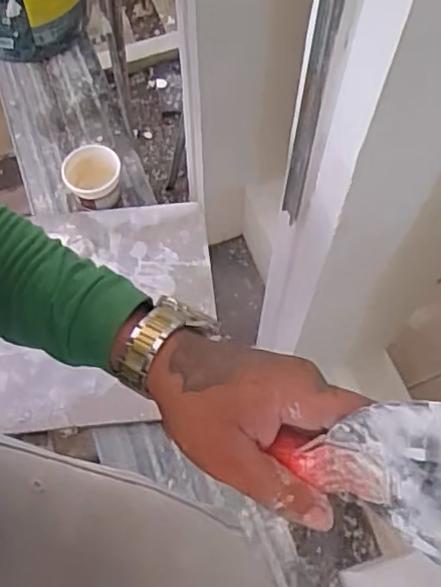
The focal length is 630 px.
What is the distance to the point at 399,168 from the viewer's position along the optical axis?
115.3cm

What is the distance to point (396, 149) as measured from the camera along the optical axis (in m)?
1.12

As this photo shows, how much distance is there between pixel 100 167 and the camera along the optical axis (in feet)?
3.34

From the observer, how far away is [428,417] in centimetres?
27.5

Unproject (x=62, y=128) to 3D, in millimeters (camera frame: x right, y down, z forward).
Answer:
(-295, -309, 1149)

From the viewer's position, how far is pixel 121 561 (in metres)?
0.60

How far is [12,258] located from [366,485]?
258 millimetres

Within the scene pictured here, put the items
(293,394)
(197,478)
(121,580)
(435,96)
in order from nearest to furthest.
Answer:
(293,394)
(121,580)
(197,478)
(435,96)

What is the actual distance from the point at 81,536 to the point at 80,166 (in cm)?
61.5

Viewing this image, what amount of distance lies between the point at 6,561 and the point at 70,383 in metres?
0.37

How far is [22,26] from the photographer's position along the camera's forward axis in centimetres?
113.8

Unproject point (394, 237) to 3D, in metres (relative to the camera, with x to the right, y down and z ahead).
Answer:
(0.342, -0.113, 1.273)

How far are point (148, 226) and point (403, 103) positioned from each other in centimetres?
46.6

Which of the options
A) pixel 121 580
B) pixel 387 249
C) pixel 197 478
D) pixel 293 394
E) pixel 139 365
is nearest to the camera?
pixel 293 394

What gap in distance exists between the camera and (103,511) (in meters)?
0.62

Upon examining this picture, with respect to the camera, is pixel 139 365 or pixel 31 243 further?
pixel 31 243

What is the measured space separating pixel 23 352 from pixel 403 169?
0.73 metres

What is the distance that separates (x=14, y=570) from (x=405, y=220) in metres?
0.94

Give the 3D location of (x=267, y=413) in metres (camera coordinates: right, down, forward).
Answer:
(0.024, 0.061, 0.339)

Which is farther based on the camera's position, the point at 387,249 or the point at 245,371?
the point at 387,249

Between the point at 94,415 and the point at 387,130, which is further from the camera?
the point at 387,130

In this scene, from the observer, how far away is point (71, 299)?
0.40 metres

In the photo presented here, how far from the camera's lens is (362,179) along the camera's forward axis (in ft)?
3.88
